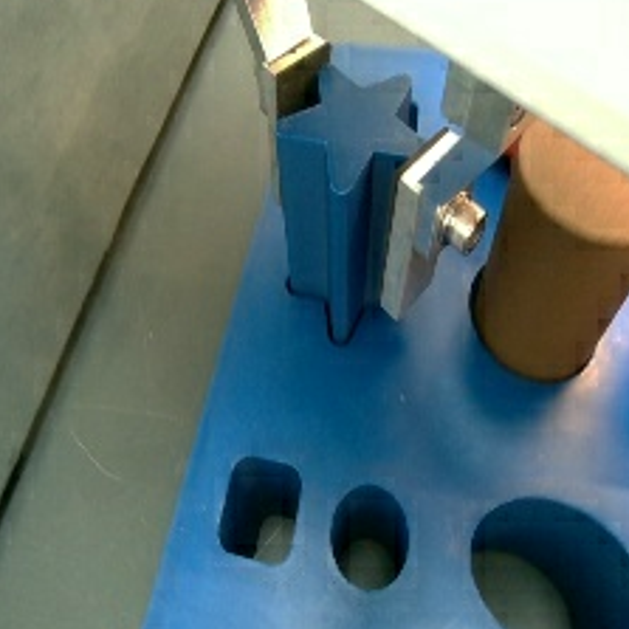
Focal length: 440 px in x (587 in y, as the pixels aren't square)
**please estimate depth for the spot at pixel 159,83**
Close to 299 mm.

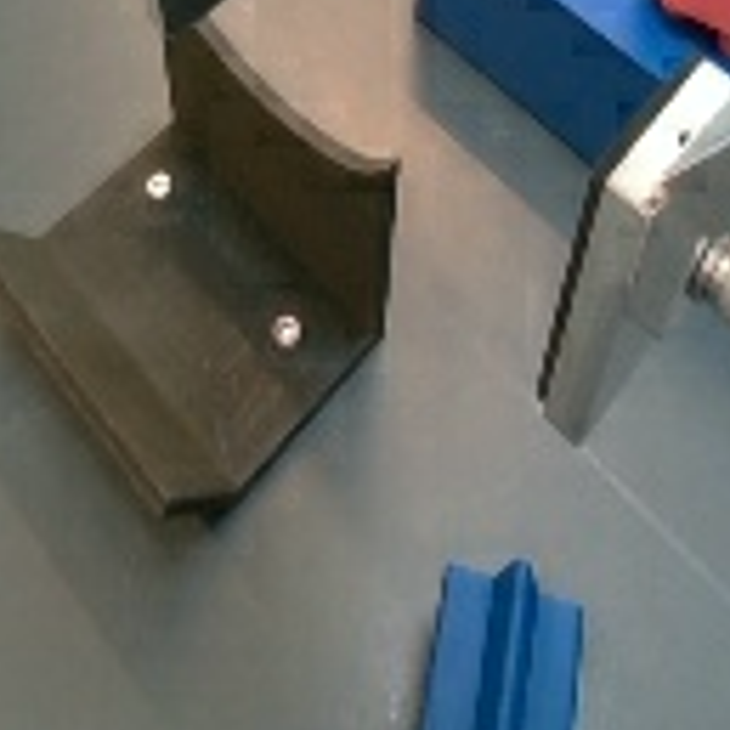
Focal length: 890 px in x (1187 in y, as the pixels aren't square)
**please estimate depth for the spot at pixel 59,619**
Close to 292 mm.

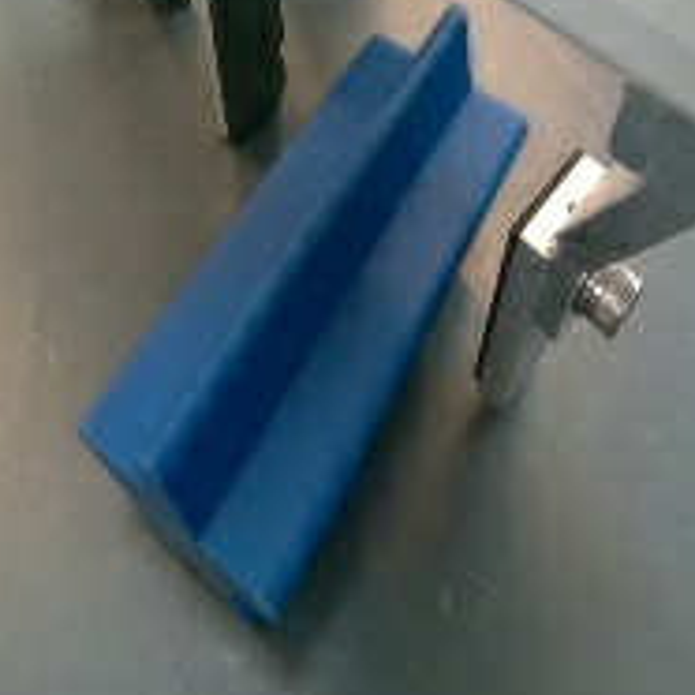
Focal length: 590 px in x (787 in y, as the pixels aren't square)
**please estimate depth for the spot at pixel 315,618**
Close to 115 mm.

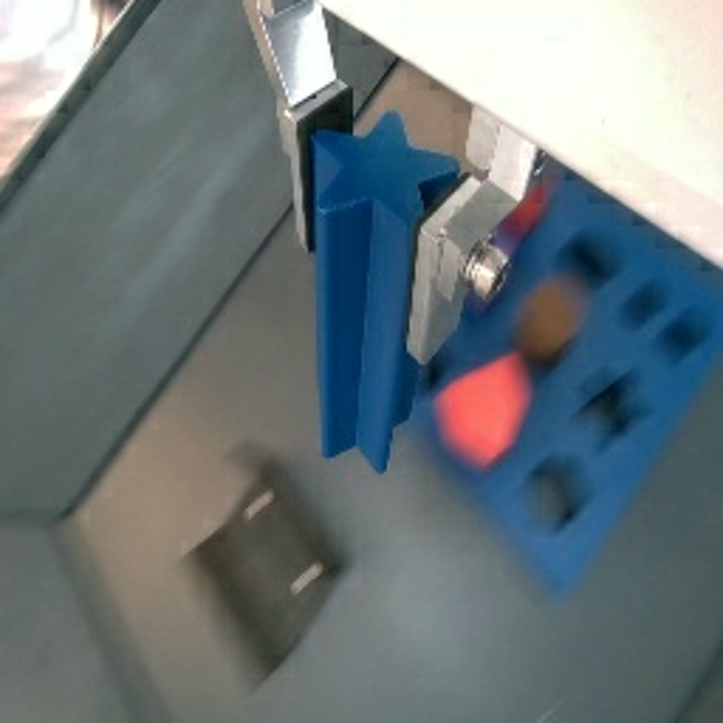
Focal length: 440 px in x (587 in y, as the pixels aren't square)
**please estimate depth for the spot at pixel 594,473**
Close to 346 mm.

